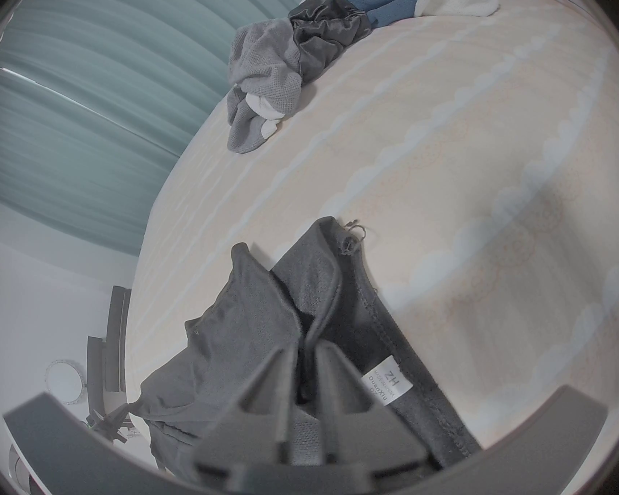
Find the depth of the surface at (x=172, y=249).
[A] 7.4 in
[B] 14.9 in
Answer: [B]
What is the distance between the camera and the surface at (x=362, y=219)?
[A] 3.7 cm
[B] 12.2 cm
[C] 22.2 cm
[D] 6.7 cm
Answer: [B]
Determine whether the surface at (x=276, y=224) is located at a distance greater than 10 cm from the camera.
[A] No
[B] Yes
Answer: [B]
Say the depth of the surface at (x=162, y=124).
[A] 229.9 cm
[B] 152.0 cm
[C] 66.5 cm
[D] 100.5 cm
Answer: [D]
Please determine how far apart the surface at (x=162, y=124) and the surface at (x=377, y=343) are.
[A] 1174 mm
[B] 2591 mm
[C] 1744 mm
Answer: [C]
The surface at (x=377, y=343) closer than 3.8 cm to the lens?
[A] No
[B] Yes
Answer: [A]
